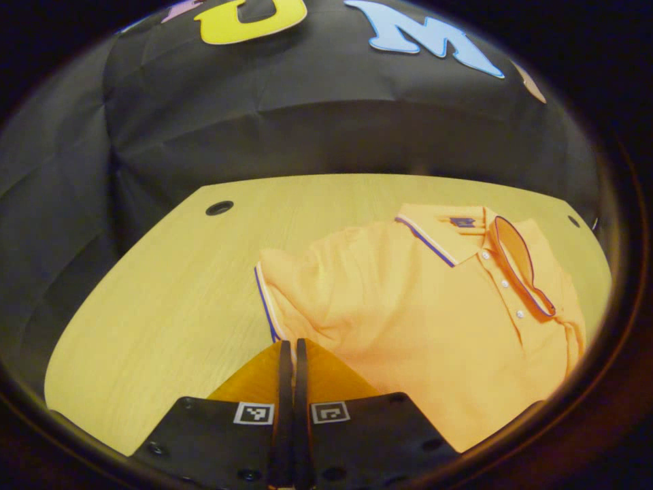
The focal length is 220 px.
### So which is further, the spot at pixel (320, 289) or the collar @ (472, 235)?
The collar @ (472, 235).

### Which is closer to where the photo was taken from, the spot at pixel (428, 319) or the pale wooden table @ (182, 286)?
The spot at pixel (428, 319).

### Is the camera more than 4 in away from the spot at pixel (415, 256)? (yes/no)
Yes.

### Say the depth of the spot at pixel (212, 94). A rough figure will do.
Around 37 cm.

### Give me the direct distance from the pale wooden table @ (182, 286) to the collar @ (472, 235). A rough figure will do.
Around 39 cm.

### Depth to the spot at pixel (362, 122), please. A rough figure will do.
Around 41 cm.

